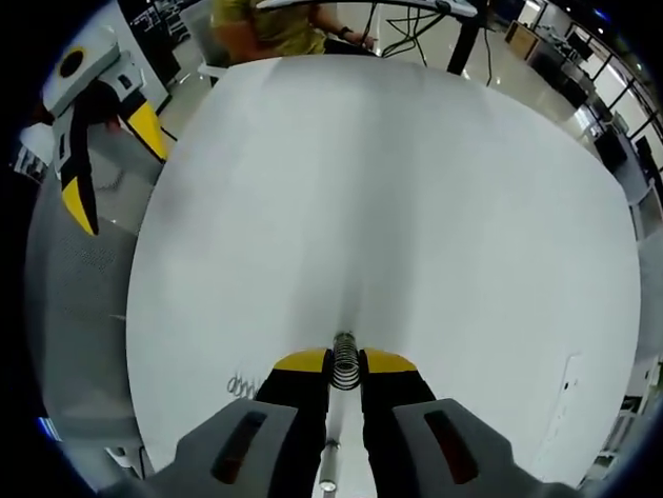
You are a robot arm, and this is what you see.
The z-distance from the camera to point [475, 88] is 0.24 metres.
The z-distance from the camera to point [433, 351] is 0.16 metres.
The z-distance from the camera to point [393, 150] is 0.21 metres.
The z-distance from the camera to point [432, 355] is 0.16 metres.
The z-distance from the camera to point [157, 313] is 0.18 metres.
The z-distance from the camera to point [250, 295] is 0.18 metres.
